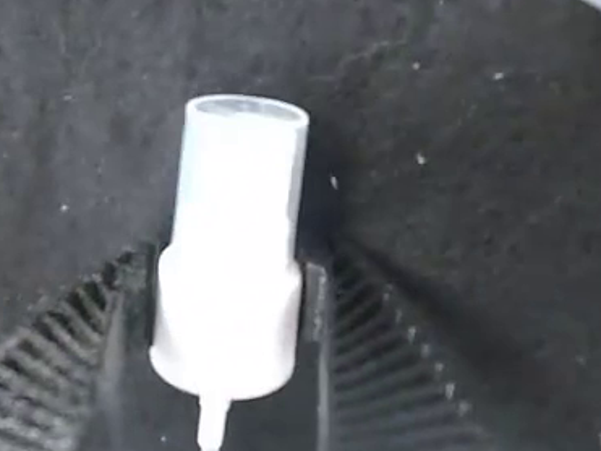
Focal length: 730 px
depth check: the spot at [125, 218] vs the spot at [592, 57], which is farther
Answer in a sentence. The spot at [125, 218], it's more distant.
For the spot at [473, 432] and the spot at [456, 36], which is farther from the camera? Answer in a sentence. The spot at [456, 36] is further away.
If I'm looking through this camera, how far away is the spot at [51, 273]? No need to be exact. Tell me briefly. About 0.15 m from the camera.
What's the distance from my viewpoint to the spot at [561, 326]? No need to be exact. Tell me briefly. Maybe 0.13 m.
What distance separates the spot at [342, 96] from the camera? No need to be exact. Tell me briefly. Looks like 0.12 m.
